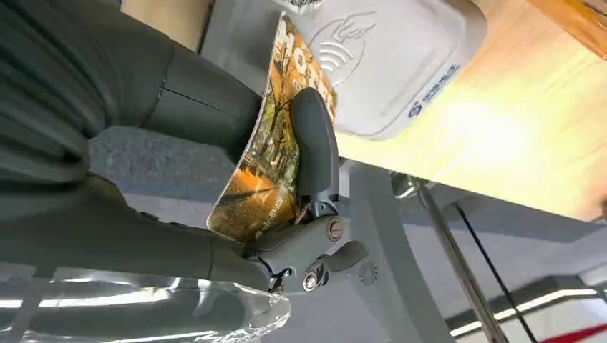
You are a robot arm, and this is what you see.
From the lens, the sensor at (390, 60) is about 0.143 m away.
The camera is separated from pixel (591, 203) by 0.412 m.
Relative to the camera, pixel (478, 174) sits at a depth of 0.289 m.
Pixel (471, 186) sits 0.305 m from the camera.
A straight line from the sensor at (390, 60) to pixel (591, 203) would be 0.449 m long.
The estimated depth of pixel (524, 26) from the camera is 0.169 m.
